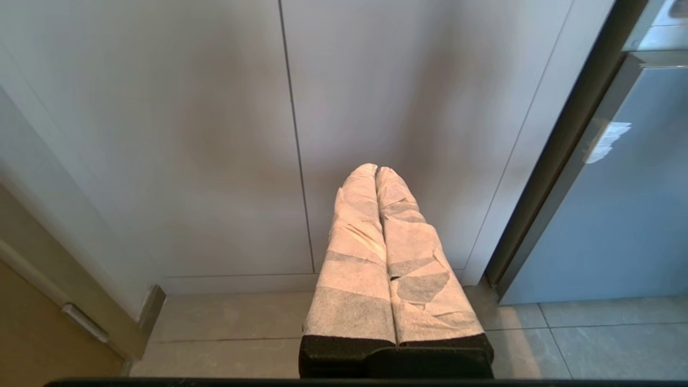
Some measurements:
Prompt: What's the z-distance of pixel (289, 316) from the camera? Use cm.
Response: The depth is 111.9 cm.

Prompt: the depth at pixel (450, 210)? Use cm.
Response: The depth is 91.0 cm.

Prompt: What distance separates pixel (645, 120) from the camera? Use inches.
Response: Close to 24.6 in.

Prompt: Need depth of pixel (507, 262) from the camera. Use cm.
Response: I'd estimate 104.0 cm.

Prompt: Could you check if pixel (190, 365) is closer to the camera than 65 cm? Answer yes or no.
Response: no

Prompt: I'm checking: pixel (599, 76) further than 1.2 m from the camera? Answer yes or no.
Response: no

